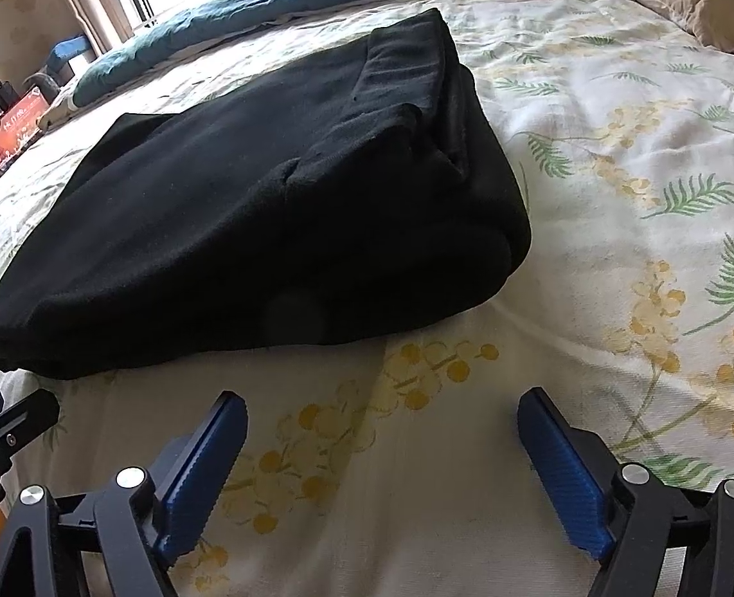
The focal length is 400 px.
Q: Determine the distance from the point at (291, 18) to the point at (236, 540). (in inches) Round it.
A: ~32 inches
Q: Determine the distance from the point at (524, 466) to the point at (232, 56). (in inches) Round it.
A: ~27 inches
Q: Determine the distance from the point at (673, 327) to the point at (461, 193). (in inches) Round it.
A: ~4 inches
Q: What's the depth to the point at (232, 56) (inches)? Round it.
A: ~21 inches
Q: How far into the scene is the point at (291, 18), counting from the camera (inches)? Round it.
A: ~24 inches
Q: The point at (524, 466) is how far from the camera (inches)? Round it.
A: ~4 inches
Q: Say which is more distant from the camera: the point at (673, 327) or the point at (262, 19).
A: the point at (262, 19)
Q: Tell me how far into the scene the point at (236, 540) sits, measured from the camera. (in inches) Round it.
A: ~4 inches
